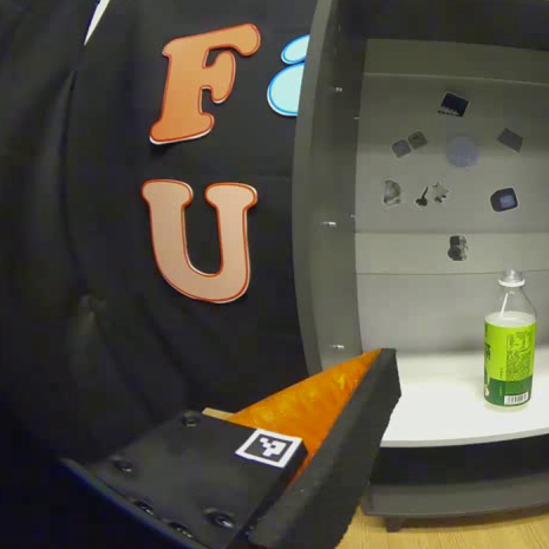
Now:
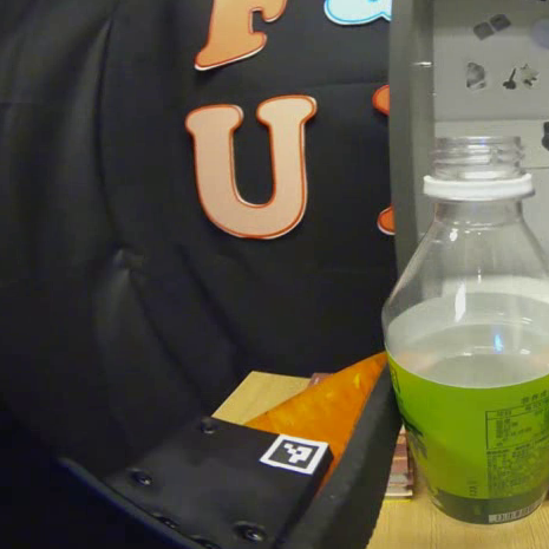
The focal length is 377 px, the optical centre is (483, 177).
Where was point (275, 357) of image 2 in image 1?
[226, 394]
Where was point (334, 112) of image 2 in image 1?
[274, 203]
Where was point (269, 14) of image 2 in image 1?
[217, 95]
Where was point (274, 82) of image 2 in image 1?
[221, 165]
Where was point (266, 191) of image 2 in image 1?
[214, 264]
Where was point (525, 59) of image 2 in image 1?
[438, 177]
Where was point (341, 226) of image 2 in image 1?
[280, 301]
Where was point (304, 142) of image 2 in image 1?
[246, 227]
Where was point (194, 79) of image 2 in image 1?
[149, 150]
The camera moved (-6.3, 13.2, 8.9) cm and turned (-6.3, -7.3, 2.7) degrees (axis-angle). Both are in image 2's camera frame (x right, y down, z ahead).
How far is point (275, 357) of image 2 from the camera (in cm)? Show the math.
In image 1: (226, 394)
Lens distortion: too large to triangulate
Estimated depth ≈ 68.0 cm
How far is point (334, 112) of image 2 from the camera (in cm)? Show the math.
In image 1: (274, 203)
Lens distortion: too large to triangulate
Estimated depth ≈ 66.3 cm
